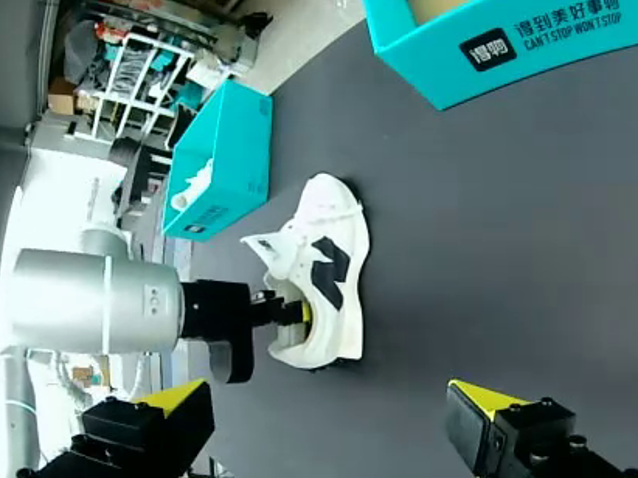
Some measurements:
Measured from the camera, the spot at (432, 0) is 435 mm away.
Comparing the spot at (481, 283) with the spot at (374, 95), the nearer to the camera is the spot at (481, 283).
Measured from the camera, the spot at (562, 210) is 268 mm away.
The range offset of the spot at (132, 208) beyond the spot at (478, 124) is 3157 mm.
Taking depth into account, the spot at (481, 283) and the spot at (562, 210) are 123 mm apart.
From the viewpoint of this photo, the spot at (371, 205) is 473 mm away.
